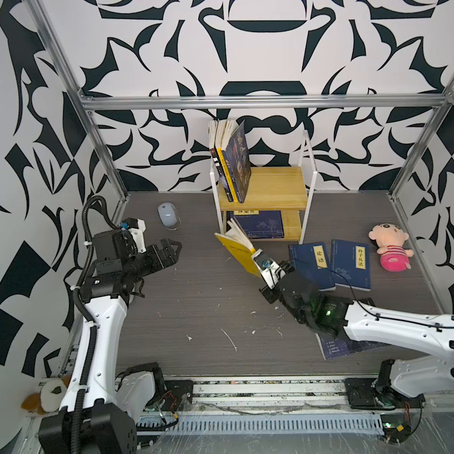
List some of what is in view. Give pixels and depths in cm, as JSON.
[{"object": "black barcode book on shelf", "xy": [212, 125], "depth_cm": 84.7}]
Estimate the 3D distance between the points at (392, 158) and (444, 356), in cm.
89.8
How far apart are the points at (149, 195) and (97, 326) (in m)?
0.869
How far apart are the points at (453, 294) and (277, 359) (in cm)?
63.0
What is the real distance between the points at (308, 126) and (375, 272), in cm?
58.1
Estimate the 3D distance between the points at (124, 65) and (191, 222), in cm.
57.1
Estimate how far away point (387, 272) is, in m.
0.984
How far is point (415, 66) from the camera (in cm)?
88.6
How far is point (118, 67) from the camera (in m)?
0.887
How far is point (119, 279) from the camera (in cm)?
54.0
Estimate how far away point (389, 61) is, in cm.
88.1
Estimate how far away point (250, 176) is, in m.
0.996
